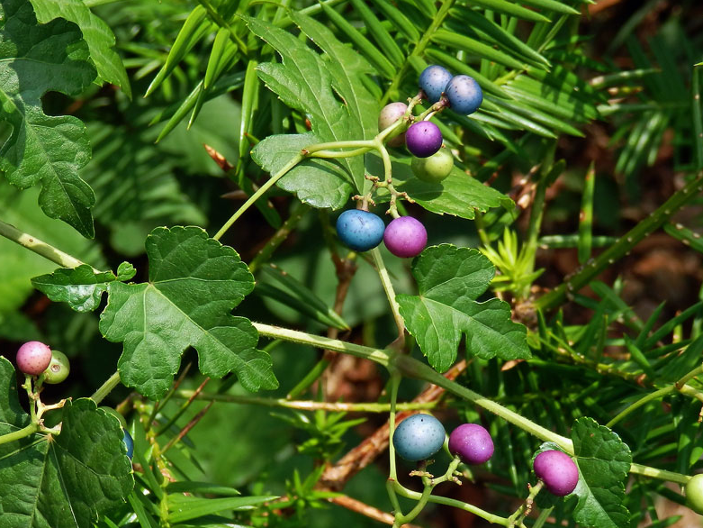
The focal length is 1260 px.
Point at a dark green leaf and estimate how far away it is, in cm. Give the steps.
Pixel: (185, 314)
Endpoints: (148, 237), (216, 377)
Apparent span = √((216 − 148)² + (377 − 237)²) = 156 px
Physical span ≈ 2.3 cm
Distance = focal length × physical span ÷ apparent span = 1260 × 2.3 ÷ 156 = 18.6 cm
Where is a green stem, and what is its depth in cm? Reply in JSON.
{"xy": [645, 223], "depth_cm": 22.4}
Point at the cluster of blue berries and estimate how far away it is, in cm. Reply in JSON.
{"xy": [470, 452], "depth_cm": 18.9}
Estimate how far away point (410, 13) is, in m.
0.215
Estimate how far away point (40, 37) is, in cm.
18.9
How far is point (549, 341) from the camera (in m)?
0.233
